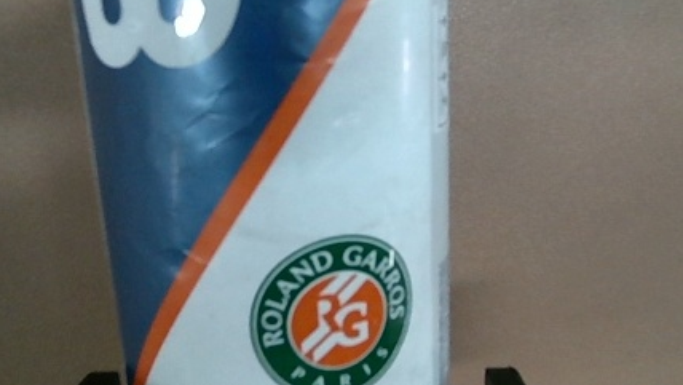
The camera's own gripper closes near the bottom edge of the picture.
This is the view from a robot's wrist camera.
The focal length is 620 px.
> What movement along the gripper's own three axes takes its tips to the tennis can near (276, 170)?
Left 0.0 in / up 2.6 in / back 2.4 in.
